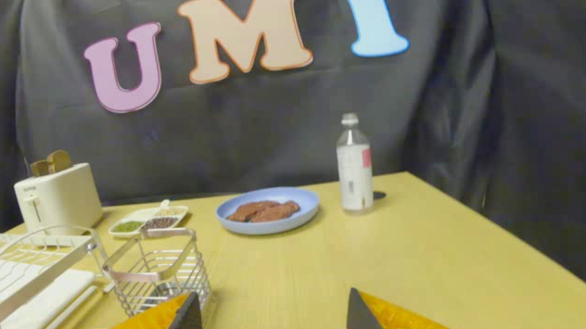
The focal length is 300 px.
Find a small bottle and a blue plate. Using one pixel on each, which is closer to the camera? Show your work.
Small bottle: pixel (355, 170), depth ~ 52.2 cm
Blue plate: pixel (305, 198), depth ~ 60.7 cm
Comparison: 52.2 < 60.7
Closer: small bottle
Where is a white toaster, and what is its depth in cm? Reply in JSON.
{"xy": [58, 196], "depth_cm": 49.9}
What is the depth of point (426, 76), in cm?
73.6
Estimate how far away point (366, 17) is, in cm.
73.7
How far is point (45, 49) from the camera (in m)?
0.762
